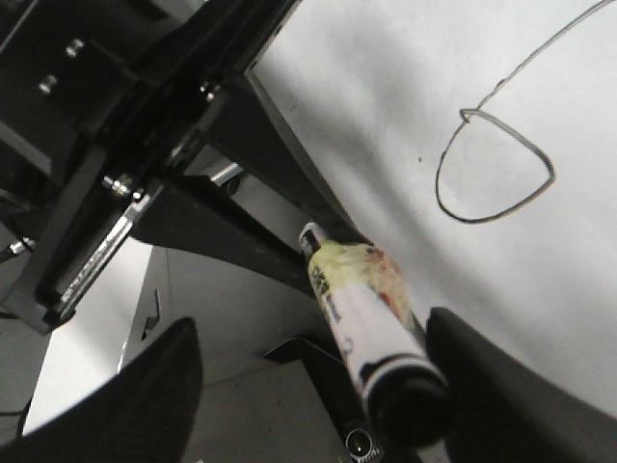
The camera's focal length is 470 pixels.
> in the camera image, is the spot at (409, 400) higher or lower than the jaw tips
lower
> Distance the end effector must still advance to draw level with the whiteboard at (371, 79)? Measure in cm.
19.3 centimeters
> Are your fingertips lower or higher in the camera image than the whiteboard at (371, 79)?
lower
